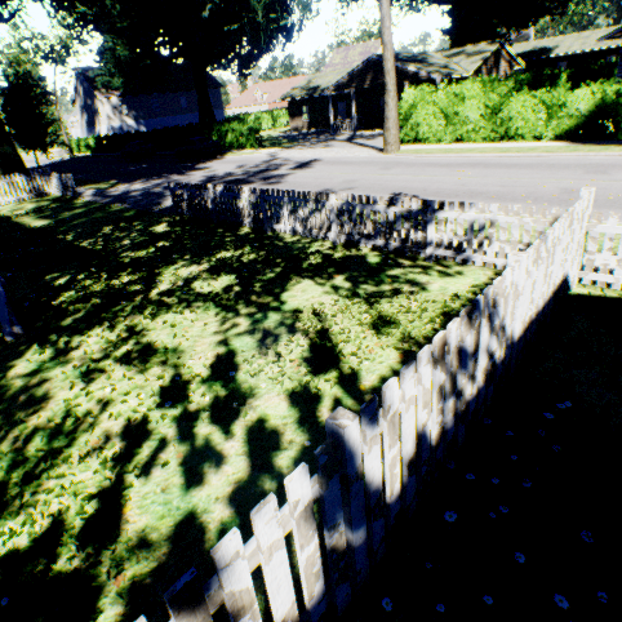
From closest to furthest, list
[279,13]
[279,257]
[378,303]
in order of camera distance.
[378,303] → [279,257] → [279,13]

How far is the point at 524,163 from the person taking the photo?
16.6 m

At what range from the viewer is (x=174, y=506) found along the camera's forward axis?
4.10 m

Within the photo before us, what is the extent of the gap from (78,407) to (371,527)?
4.32 meters

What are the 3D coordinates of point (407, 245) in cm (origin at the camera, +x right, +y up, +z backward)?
(206, 143, -899)

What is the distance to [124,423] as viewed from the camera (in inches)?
204

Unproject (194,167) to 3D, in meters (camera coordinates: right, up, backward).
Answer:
(-8.21, 10.13, -27.78)

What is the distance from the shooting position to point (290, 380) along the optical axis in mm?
5656

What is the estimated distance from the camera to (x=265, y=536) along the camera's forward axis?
2201mm

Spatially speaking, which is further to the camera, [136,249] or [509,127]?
[509,127]

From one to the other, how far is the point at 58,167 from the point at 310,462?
160 feet

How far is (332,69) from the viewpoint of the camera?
74274 millimetres

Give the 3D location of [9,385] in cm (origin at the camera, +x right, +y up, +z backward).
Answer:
(-464, -113, -617)

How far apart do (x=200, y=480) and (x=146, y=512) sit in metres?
0.57

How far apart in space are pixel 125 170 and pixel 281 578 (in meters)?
34.1

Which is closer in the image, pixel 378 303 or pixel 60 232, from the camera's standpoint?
pixel 378 303

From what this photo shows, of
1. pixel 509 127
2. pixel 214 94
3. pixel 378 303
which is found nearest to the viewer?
pixel 378 303

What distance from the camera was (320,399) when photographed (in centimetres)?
529

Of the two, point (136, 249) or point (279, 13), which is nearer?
point (136, 249)

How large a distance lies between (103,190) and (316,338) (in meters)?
21.0

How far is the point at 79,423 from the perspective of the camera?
5.26 m

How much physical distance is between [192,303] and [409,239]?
15.6ft

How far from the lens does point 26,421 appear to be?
533 centimetres
